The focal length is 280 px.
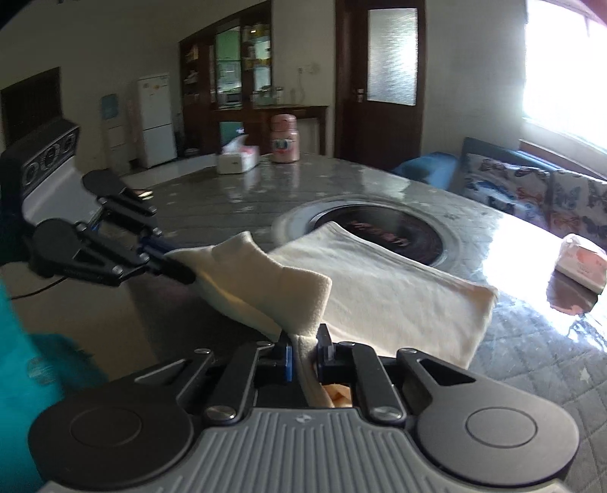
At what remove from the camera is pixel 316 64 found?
2.20 m

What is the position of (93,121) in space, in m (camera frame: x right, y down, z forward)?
(-3.137, -2.094, 2.909)

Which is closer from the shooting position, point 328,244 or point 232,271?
point 232,271

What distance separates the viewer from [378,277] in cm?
34.7

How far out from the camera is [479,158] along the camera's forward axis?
1.50 m

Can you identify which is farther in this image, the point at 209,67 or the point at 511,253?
the point at 209,67

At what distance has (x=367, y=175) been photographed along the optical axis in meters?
0.73

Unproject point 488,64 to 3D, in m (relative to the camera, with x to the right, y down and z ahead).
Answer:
(1.311, -1.404, 1.284)

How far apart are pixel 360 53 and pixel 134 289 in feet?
9.11

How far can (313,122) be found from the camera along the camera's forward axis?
95.46 inches

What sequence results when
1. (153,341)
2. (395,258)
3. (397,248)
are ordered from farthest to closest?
(397,248)
(395,258)
(153,341)

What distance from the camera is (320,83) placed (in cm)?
227.9

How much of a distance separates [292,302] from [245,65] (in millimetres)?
3758

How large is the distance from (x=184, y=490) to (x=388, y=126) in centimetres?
261.9

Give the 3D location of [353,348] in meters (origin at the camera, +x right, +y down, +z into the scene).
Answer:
(0.018, 0.031, 0.096)

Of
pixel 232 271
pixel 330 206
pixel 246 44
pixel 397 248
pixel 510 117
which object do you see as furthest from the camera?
pixel 246 44

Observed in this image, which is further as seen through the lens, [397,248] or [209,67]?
[209,67]

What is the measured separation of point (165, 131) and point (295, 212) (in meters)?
4.07

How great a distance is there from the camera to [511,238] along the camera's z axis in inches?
17.68

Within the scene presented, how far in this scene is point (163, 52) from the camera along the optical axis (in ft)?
10.41

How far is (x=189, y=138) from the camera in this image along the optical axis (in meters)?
4.15

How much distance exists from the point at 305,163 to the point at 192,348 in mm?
702

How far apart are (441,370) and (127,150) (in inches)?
185.46
